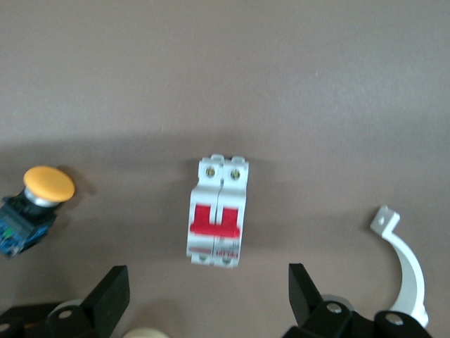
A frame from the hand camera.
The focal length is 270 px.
If the white curved clip were pushed sideways until it fit snugly against the breaker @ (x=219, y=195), which way would it travel in the photo, right or left?
left
If the white curved clip tows the breaker behind it, which way is the pair heading in the image, right or left?
right
If each object's y is its pixel distance from the top edge of the image, which is farther from zero, the breaker or the white curved clip?
the white curved clip
With scissors working down from the picture's top, which of the breaker or the white curved clip do they reach first?
the breaker
